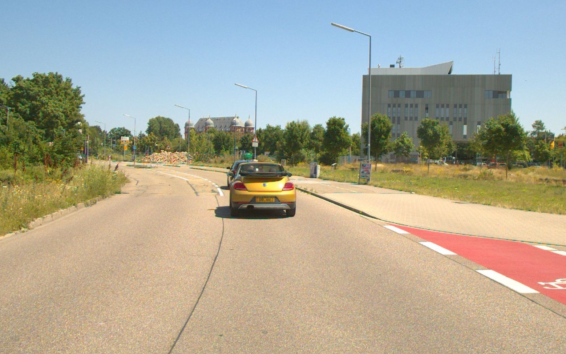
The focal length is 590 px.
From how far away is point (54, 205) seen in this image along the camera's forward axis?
1581cm

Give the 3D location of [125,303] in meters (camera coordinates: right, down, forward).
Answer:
(-1.71, 1.31, 6.50)

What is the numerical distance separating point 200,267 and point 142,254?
4.81ft

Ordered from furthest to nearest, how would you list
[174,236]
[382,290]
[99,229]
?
1. [99,229]
2. [174,236]
3. [382,290]

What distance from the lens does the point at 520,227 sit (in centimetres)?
1344

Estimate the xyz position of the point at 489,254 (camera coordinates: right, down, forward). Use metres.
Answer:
(3.52, 1.25, 9.91)

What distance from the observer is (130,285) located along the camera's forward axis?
7.42 metres

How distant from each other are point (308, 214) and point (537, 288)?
9956mm

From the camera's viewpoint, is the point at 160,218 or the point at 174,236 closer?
the point at 174,236

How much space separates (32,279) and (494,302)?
5.81m

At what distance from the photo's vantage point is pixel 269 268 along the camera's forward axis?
8.61 metres

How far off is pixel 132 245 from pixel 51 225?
172 inches

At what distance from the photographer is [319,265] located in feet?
28.9

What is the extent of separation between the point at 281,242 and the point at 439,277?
415 cm

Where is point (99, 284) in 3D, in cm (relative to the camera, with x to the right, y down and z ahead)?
(-230, 128, 747)

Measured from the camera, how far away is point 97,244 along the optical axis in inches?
435

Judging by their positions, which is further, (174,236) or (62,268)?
(174,236)

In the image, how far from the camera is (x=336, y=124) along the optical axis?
78.6 metres

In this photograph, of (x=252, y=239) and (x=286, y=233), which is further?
(x=286, y=233)

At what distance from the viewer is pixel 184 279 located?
7843 mm

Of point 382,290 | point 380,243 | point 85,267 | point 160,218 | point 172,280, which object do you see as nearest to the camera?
point 382,290

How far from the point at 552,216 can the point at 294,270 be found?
994 cm

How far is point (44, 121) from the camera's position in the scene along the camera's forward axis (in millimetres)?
64262
